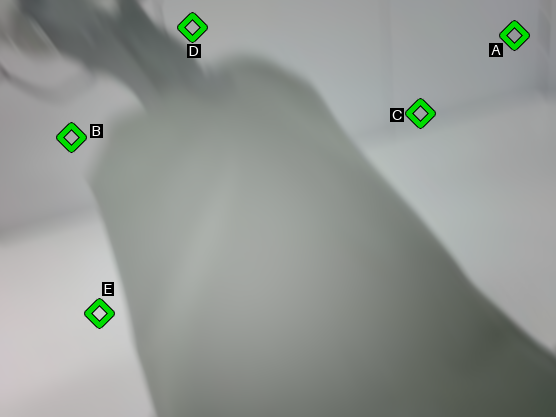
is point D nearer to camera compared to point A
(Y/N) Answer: Y
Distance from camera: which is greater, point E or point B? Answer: point B
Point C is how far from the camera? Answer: 977 mm
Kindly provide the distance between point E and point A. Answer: 930 mm
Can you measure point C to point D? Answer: 453 mm
